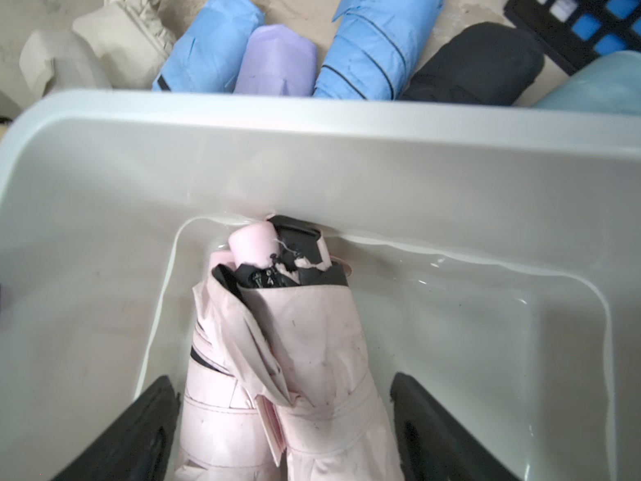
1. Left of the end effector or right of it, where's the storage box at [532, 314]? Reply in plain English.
Pretty sure it's right.
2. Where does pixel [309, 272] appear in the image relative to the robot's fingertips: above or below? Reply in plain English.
Pixel [309, 272] appears above the robot's fingertips in the image.
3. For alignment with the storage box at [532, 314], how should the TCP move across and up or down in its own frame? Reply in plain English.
You'd move 16.9 cm right and 4.1 cm down.
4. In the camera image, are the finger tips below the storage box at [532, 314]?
Yes.
